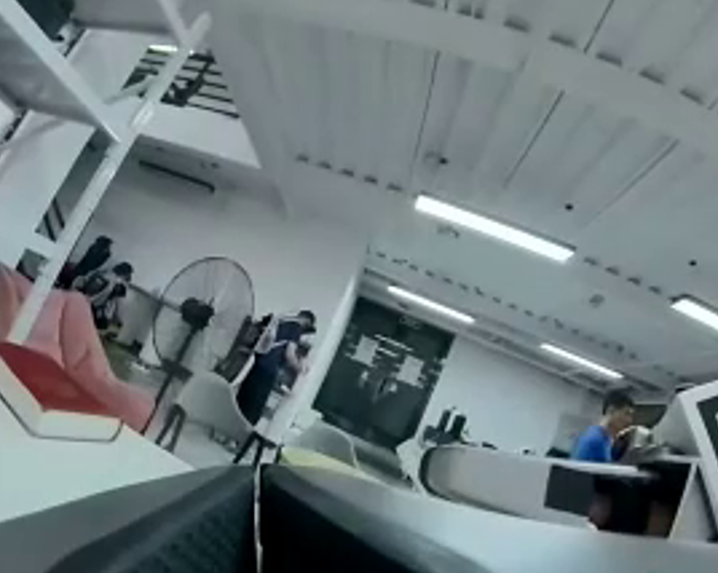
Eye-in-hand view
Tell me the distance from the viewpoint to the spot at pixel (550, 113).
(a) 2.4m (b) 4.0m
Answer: a
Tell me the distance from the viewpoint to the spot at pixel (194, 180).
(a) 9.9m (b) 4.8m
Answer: b
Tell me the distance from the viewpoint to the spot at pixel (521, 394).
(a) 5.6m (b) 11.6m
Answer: a
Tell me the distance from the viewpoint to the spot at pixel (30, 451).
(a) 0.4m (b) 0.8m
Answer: a
